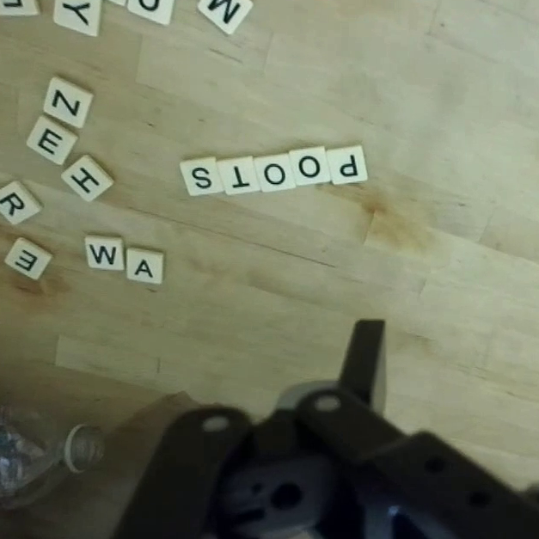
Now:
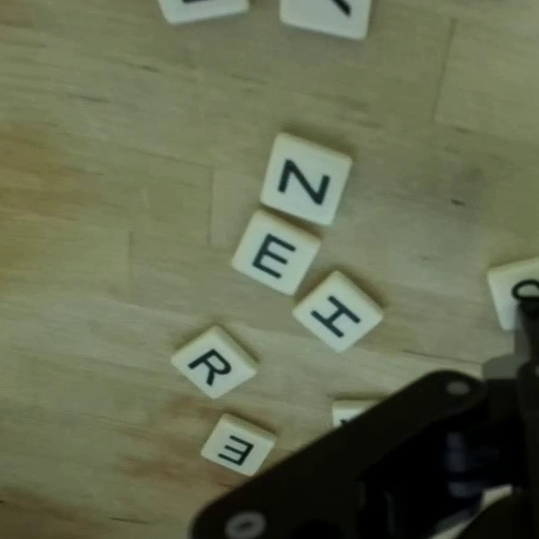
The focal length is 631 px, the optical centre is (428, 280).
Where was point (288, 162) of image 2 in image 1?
[57, 91]
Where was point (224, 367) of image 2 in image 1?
[20, 204]
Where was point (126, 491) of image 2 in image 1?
out of view
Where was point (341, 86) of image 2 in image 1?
[86, 57]
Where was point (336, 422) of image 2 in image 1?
[88, 249]
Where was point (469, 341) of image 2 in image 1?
[163, 205]
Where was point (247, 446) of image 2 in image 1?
[33, 258]
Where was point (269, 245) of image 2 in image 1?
[47, 135]
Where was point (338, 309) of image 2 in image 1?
[86, 175]
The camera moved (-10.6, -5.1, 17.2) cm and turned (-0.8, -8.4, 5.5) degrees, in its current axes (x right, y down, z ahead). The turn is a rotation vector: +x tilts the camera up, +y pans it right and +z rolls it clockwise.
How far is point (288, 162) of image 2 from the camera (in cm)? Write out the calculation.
In image 1: (57, 91)
Lens distortion: small
Corrected for the turn = (57, 91) rotated by (0.8, 8.4, -5.5) degrees = (156, 125)
Parallax in x = 156 - 288 = -132 px
Pixels from centre = 156 - 428 = -272 px
Depth = (focal length · move right - pixels from centre · move ahead) / parallax = (631 · (-10.6) - (-272) · 17.2) / (-132) = (-6688.6 - (-4678.4)) / (-132) = -2010.2 / (-132) = 15.2 cm
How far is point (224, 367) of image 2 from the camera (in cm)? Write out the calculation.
In image 1: (20, 204)
Lens distortion: small
Corrected for the turn = (20, 204) rotated by (0.8, 8.4, -5.5) degrees = (135, 234)
Parallax in y = 234 - 367 = -133 px
Pixels from centre = 234 - 280 = -46 px
Depth = (focal length · move down - pixels from centre · move ahead) / parallax = (631 · (-5.1) - (-46) · 17.2) / (-133) = (-3218.1 - (-791.2)) / (-133) = -2426.9 / (-133) = 18.2 cm
